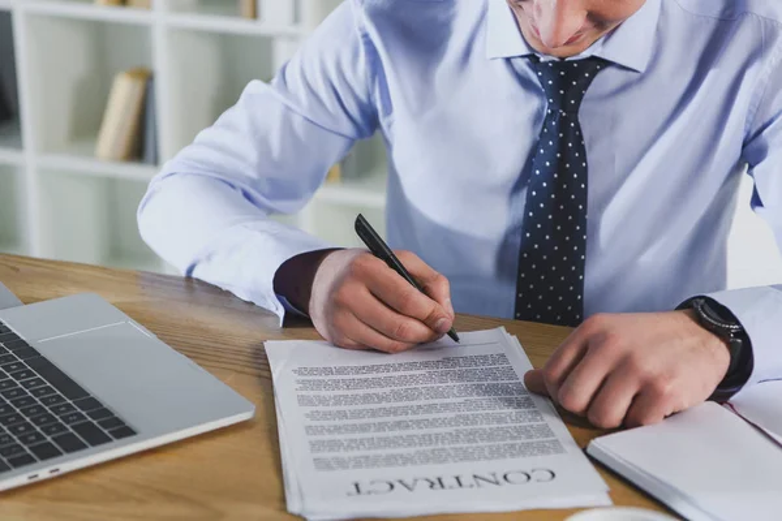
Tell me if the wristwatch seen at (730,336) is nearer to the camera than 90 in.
yes

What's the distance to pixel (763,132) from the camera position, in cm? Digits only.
176.4

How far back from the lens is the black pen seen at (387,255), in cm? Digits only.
152.2

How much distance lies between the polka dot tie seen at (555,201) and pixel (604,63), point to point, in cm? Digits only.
16.5

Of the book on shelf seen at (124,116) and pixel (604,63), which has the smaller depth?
pixel (604,63)

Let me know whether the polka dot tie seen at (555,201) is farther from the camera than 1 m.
yes

